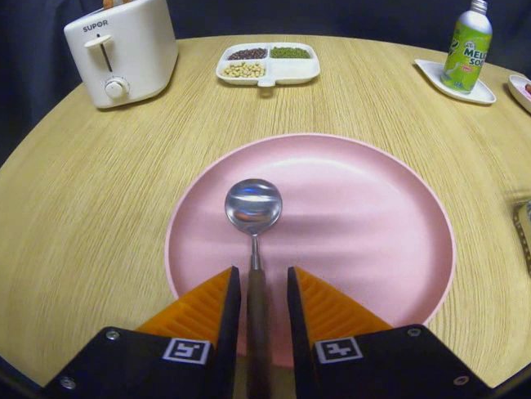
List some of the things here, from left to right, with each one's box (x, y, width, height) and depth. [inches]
1. pink round plate: [165, 134, 290, 233], 8.0 in
2. white divided dish: [216, 42, 104, 45], 14.7 in
3. white divided dish: [414, 60, 83, 45], 13.5 in

